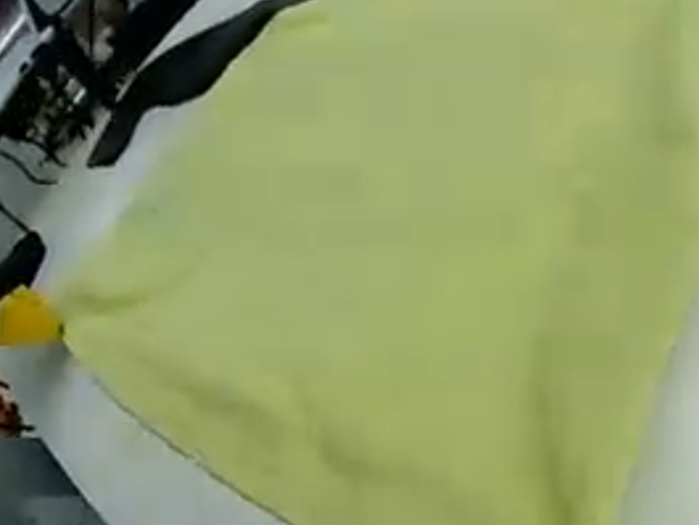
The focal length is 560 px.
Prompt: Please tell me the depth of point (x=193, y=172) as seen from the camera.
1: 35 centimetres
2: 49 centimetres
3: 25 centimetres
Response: 1

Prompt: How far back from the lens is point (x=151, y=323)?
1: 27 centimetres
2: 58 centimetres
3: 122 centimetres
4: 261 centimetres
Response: 1

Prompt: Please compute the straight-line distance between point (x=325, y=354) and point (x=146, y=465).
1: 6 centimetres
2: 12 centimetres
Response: 2

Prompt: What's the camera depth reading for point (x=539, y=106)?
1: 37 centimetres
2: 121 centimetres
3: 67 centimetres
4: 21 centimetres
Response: 4

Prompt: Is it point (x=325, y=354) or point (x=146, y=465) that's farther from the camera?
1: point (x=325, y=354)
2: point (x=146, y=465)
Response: 2

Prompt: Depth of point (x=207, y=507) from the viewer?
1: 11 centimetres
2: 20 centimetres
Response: 2

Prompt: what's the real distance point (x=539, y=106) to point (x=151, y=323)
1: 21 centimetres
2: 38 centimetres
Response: 1

